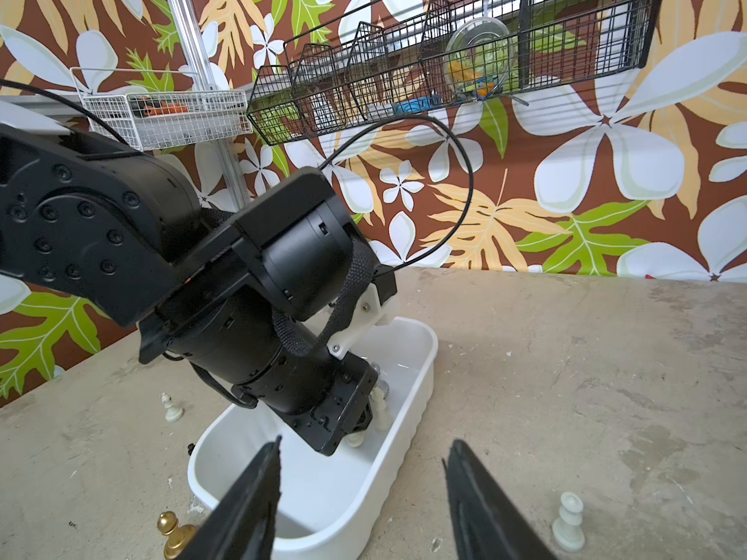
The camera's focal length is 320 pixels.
Determine if the end effector, advanced 0.13 m along its pointing direction, would still be short of the gold pawn. Answer: no
The gold pawn, relative to the gripper: left side or right side? Answer: left
In the camera's picture, would you move the gripper up or down to point at the gold pawn? Answer: down
